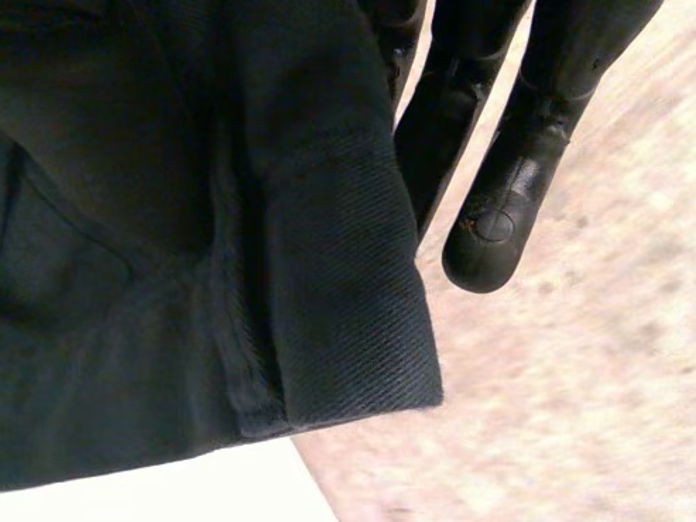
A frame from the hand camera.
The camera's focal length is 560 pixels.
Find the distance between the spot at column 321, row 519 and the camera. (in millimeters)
638
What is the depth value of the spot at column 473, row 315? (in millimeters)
635
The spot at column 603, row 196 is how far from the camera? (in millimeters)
604
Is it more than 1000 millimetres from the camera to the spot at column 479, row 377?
no
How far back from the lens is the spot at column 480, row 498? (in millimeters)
597
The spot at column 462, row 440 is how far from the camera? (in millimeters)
616
